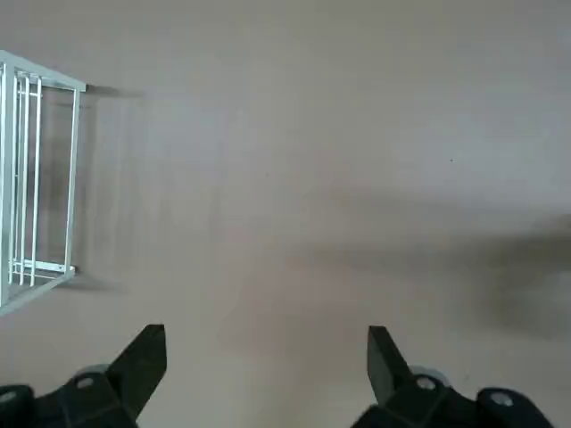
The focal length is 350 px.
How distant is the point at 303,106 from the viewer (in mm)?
549

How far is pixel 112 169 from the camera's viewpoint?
559 millimetres

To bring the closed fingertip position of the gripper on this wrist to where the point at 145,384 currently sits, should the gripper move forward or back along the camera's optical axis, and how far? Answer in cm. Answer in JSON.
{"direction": "back", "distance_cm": 3.2}

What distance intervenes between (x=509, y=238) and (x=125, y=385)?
0.643m

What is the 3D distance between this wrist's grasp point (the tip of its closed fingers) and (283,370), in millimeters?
509

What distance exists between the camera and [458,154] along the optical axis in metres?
0.563

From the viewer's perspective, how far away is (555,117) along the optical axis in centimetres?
55.6

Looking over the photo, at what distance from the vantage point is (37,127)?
0.541 metres

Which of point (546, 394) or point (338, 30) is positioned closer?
point (338, 30)

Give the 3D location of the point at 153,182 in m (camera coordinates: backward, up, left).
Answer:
(-0.563, 0.060, 0.218)

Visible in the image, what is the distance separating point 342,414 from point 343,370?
0.087 m

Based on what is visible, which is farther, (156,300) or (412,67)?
(156,300)

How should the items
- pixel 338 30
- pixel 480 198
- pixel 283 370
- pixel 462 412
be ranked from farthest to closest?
pixel 283 370 → pixel 480 198 → pixel 338 30 → pixel 462 412

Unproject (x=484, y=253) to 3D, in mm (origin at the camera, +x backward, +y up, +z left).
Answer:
(-588, -60, -338)

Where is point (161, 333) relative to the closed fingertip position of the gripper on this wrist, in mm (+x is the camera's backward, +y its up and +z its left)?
(6, 1, 47)

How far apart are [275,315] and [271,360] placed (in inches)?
3.38

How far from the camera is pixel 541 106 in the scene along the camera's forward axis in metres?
0.553

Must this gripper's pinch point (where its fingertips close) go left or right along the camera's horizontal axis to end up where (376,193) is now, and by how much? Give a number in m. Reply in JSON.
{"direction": "right", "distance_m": 0.155}

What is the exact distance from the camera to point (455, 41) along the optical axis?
1.762 feet

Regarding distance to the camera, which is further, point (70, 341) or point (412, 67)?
point (70, 341)

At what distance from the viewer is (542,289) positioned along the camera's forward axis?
599mm

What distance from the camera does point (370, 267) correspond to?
590 mm

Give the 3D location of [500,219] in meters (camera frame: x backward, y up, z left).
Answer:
(-0.580, -0.001, -0.359)

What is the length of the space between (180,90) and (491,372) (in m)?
0.724

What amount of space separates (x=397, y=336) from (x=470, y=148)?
34.3 centimetres

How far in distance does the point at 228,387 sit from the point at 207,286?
0.630 ft

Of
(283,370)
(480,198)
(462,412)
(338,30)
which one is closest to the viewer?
(462,412)
